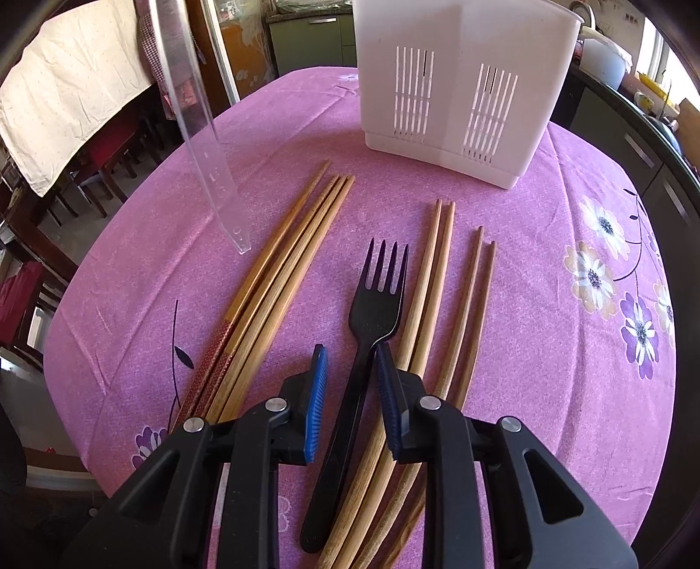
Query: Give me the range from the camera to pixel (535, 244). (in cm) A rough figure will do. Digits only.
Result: 15
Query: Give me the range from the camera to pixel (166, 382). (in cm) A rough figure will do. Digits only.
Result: 12
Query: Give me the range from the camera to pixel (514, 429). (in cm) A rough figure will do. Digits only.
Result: 6
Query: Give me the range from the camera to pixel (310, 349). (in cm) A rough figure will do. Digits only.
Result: 13
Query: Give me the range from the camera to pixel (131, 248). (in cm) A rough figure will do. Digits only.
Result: 18
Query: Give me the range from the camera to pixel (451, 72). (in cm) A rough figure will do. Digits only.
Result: 12
